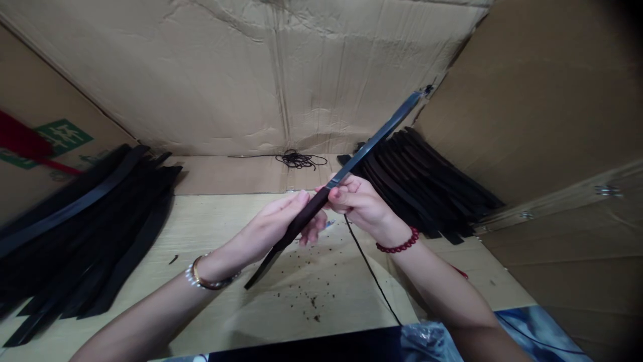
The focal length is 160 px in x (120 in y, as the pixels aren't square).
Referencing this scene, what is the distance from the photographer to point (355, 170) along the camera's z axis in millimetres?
508

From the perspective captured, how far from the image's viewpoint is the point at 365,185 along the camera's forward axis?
20.2 cm

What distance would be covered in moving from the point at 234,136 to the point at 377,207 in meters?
0.537

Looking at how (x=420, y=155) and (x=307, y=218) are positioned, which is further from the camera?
(x=420, y=155)

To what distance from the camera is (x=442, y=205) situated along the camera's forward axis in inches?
13.09

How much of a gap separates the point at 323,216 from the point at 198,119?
21.50 inches

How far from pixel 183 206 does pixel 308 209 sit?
0.413 m

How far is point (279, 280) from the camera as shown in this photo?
0.942 feet

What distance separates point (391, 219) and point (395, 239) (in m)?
0.042

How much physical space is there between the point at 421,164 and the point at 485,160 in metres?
0.115

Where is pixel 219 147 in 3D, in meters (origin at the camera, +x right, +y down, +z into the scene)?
(-0.350, -0.161, 0.546)

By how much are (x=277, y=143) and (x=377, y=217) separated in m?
0.478

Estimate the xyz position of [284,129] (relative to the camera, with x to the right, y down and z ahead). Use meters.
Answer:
(-0.114, -0.225, 0.503)

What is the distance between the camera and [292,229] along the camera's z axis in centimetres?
17.3

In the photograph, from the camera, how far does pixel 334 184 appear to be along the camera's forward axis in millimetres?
160

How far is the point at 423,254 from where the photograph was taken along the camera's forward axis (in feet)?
0.675

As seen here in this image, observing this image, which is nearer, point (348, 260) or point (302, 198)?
point (302, 198)

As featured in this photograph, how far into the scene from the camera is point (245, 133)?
508 millimetres

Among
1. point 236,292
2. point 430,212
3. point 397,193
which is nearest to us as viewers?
point 236,292

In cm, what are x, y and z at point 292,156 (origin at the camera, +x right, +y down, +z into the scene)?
(-10.0, -12.3, 58.0)

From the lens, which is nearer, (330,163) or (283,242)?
(283,242)

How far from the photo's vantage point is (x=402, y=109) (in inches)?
5.98

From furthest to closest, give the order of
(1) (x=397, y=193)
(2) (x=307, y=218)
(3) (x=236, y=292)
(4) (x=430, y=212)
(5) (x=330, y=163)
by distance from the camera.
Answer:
(5) (x=330, y=163) → (1) (x=397, y=193) → (4) (x=430, y=212) → (3) (x=236, y=292) → (2) (x=307, y=218)
